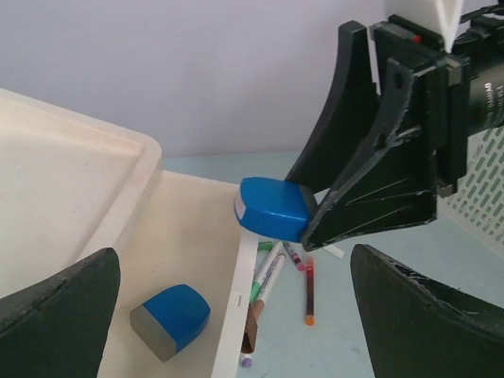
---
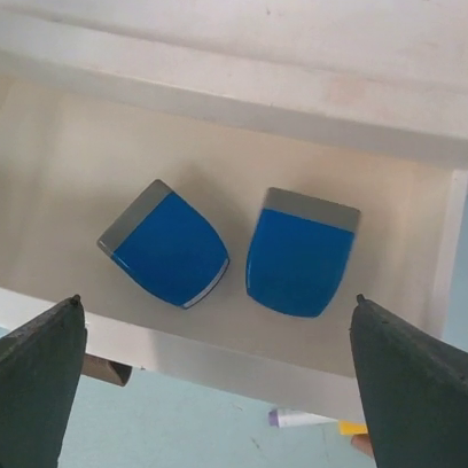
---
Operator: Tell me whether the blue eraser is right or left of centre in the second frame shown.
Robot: Left
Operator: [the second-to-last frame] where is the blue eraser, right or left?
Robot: Left
